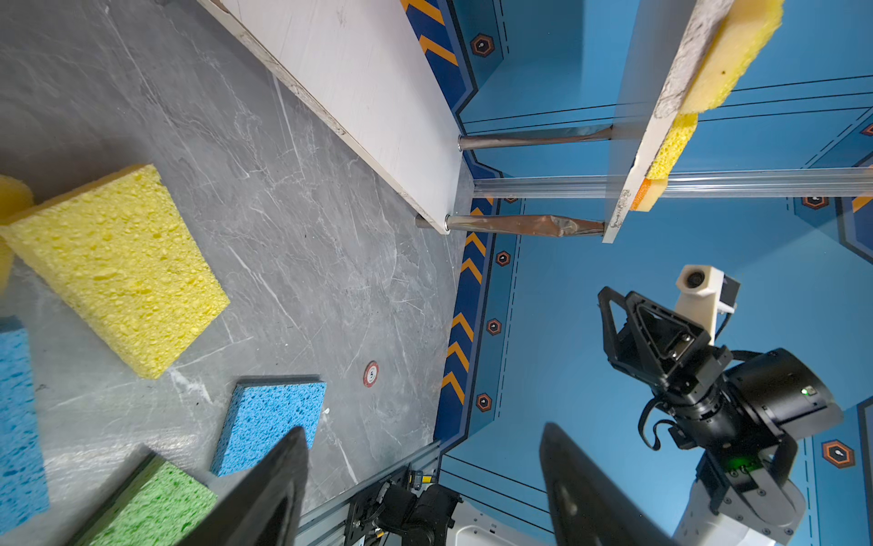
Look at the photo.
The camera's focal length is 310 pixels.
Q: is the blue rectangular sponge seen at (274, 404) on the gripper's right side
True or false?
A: false
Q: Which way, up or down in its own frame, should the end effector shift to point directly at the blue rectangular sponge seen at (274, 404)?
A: down
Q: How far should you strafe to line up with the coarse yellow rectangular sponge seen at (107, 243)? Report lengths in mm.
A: 189 millimeters left
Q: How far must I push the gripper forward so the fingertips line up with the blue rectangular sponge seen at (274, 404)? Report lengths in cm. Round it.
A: 17 centimeters
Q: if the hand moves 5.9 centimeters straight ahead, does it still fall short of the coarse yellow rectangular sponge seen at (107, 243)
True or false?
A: true
